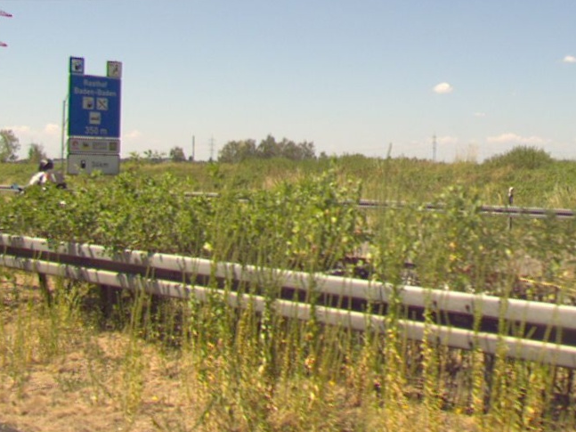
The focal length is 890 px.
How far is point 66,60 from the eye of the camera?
155 feet

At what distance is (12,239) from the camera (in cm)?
842

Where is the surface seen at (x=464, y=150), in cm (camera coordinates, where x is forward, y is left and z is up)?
(3460, -700, 250)

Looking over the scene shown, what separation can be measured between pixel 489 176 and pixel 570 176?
3324mm

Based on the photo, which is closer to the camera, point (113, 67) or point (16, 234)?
point (16, 234)

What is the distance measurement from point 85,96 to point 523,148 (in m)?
25.7

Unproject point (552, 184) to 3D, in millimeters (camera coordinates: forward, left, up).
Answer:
(29001, -8885, 1004)

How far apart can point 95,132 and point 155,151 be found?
41.8 m

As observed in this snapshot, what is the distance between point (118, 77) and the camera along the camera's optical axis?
49.4 metres

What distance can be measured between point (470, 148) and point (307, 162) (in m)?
8.91

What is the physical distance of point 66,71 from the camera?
4720 centimetres

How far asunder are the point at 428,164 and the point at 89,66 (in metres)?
21.0

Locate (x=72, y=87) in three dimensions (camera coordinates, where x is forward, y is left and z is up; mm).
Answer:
(47917, 11148, 6593)

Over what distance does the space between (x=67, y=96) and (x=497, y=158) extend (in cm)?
2465

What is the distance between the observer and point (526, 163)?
31424mm

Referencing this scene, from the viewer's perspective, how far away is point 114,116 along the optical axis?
49.5 meters

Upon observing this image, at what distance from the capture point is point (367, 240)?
5985 mm

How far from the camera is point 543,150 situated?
31.7 meters

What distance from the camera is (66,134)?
4752 cm

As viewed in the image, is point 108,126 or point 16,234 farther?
point 108,126
